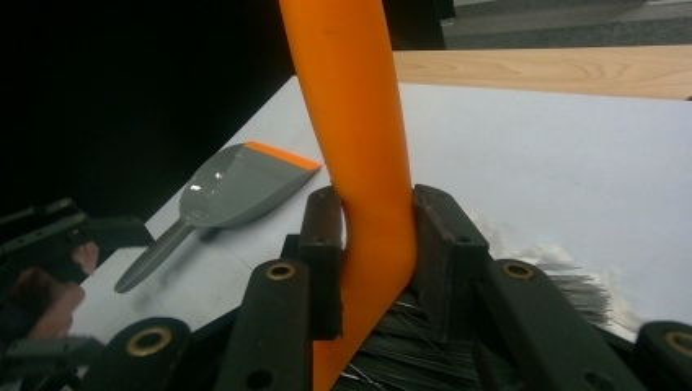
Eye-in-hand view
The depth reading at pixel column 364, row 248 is 0.094 metres.
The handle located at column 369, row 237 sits 0.093 metres from the camera.
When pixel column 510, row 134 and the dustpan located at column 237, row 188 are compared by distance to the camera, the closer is pixel column 510, row 134.
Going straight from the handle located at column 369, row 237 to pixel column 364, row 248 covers 0.004 metres.
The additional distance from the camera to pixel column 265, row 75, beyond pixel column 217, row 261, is 0.278 metres.
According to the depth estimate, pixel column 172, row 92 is 0.576 metres from the camera.
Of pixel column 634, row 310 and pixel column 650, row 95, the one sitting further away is pixel column 650, row 95.
